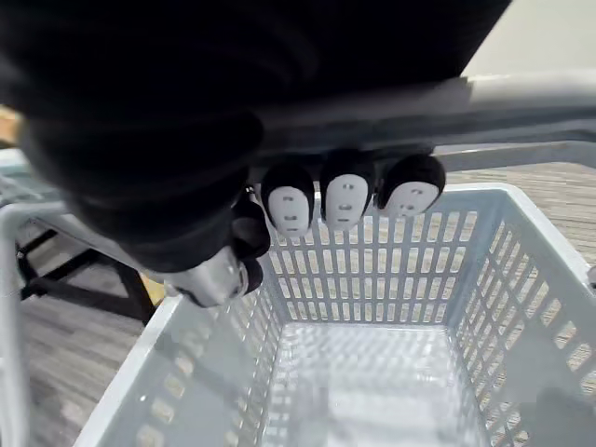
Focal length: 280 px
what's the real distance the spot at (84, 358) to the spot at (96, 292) 277 mm
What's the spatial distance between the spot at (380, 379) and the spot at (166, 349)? 255 mm
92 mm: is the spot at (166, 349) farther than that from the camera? yes
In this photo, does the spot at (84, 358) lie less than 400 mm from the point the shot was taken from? no
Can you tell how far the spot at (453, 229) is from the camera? 272 mm
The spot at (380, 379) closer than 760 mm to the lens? yes
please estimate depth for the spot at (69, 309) 952 mm
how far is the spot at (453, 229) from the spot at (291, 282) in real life 191 mm
